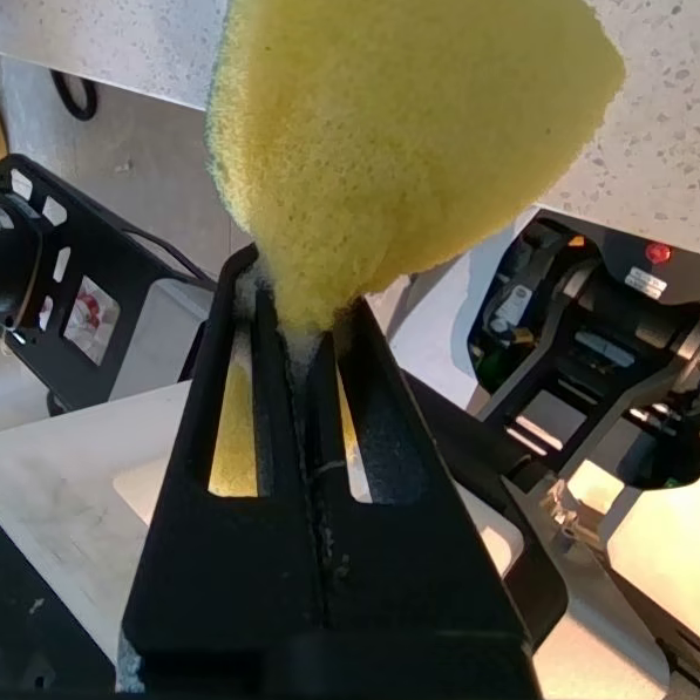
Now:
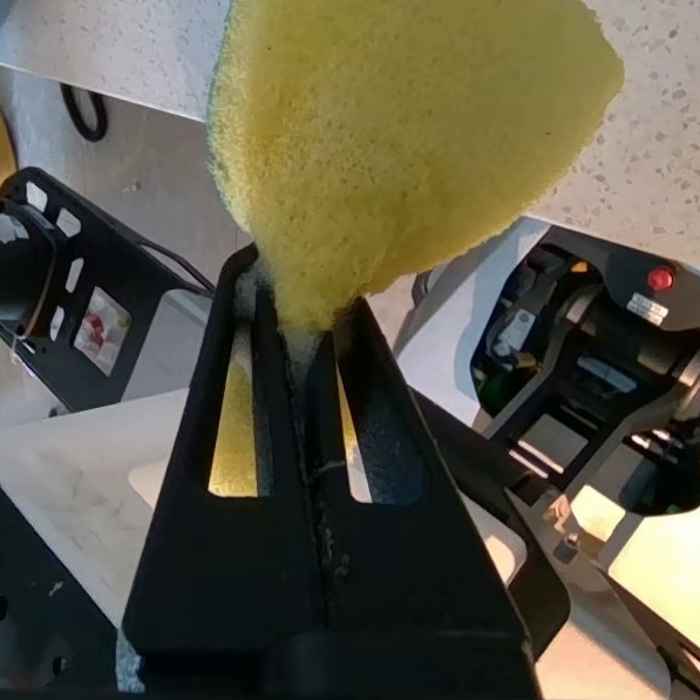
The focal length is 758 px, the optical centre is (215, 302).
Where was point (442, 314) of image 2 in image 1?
[438, 290]
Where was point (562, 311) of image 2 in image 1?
[559, 286]
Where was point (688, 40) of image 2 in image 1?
[692, 16]
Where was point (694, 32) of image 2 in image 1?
[698, 7]
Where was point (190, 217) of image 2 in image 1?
[183, 196]
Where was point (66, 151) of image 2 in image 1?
[56, 131]
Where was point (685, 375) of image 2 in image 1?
[683, 349]
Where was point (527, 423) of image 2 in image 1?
[524, 400]
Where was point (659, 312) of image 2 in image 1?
[657, 286]
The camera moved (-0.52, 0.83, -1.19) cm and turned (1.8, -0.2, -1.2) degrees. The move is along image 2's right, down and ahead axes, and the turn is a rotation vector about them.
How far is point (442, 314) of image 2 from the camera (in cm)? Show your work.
Same point in image 1: (438, 290)
Lens distortion: small
Without the rotation = (438, 290) rotated by (-1.8, 0.2, 1.2) degrees = (441, 319)
Shift in y = 319 - 314 = 5 px, too small to triangulate
Depth by eye ≈ 110.8 cm
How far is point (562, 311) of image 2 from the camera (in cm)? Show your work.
Same point in image 1: (559, 286)
Lens distortion: small
Without the rotation = (559, 286) rotated by (-1.8, 0.2, 1.2) degrees = (562, 317)
Shift in y = 317 - 311 = 6 px, too small to triangulate
Depth by eye ≈ 100.4 cm
